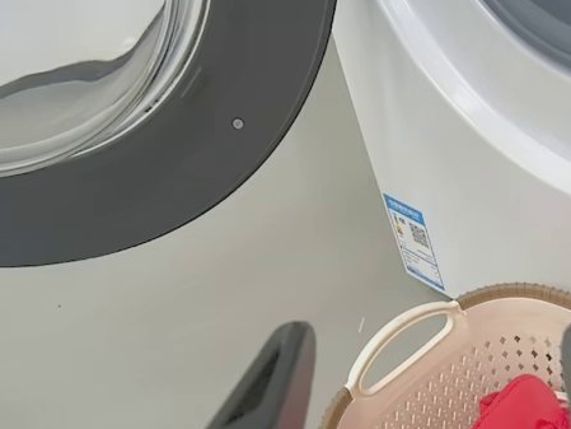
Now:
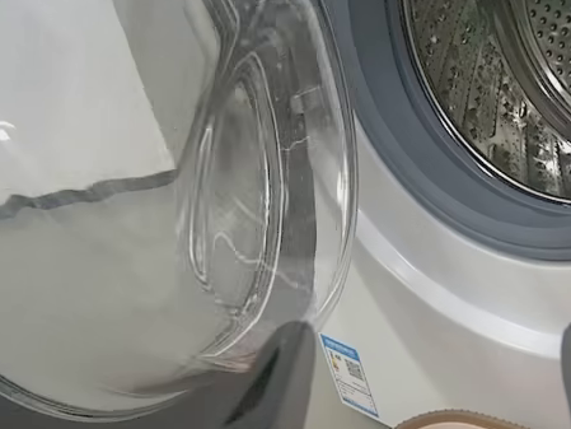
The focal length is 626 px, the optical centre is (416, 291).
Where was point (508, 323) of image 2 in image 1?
out of view
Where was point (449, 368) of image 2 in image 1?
[524, 235]
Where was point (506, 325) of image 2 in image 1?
out of view
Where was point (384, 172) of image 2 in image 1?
out of view
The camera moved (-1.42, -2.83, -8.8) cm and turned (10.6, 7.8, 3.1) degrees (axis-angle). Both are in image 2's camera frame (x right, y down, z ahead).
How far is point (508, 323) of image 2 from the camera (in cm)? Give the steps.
Match in image 1: out of view, so can't triangulate
Depth by eye ≈ 54.4 cm
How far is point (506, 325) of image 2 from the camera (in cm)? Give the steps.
Match in image 1: out of view, so can't triangulate
Depth by eye ≈ 54.5 cm
